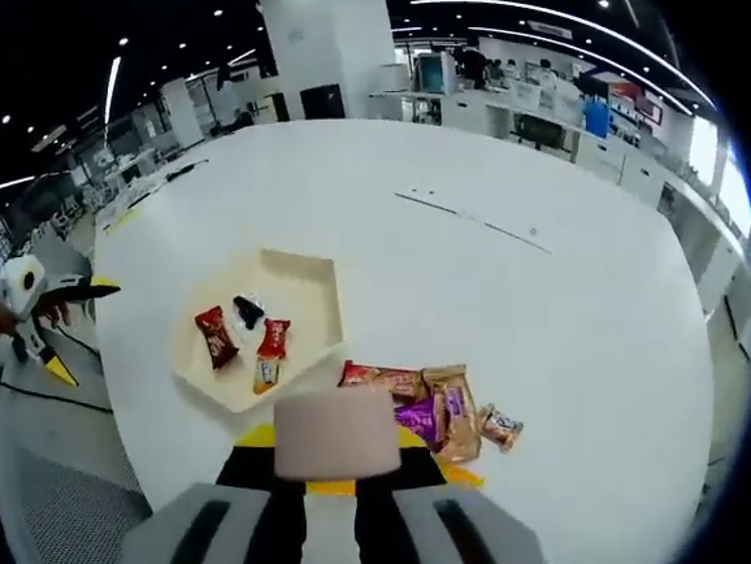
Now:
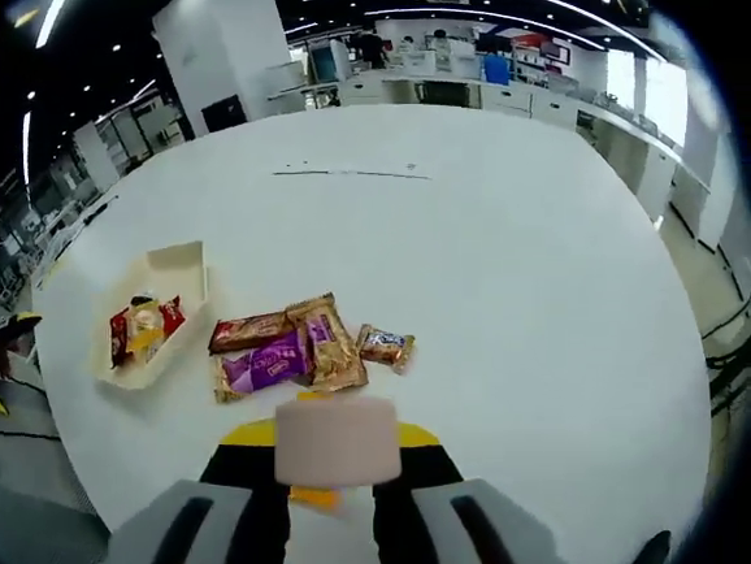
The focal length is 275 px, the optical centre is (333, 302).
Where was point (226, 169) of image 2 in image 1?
[339, 170]
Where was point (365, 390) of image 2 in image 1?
[475, 462]
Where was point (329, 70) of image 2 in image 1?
[436, 82]
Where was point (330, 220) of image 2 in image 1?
[462, 275]
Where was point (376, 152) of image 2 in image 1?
[499, 203]
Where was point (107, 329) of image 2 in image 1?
[192, 322]
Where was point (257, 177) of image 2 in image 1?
[378, 192]
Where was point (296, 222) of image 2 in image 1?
[428, 266]
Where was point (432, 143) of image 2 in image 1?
[549, 206]
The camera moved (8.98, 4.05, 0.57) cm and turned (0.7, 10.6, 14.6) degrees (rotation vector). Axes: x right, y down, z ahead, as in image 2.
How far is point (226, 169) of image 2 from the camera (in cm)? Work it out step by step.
Match in image 1: (339, 170)
Lens distortion: too large to triangulate
Depth by eye ~ 58.0 cm
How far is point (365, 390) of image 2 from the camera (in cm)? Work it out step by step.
Match in image 1: (475, 462)
Lens distortion: too large to triangulate
Depth by eye ~ 18.4 cm
